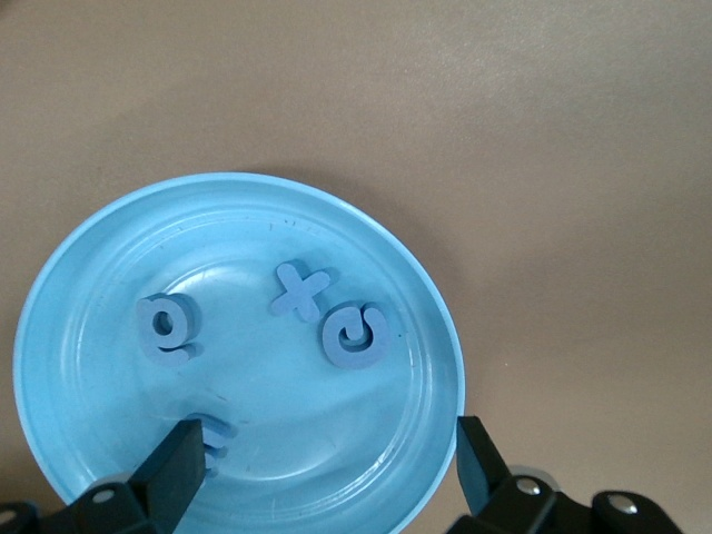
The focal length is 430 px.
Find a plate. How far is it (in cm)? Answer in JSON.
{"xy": [90, 278], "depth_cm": 19.1}
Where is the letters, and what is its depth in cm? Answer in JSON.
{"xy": [356, 336], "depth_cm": 20.1}
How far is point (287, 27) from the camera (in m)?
0.184
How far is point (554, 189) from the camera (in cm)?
20.0
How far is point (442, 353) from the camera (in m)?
0.194
